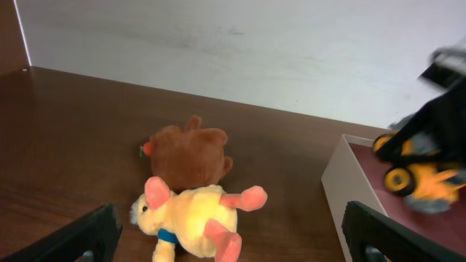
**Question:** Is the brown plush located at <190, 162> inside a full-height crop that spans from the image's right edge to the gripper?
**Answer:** no

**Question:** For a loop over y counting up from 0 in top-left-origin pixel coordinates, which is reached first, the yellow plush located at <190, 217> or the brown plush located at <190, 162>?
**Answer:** the brown plush

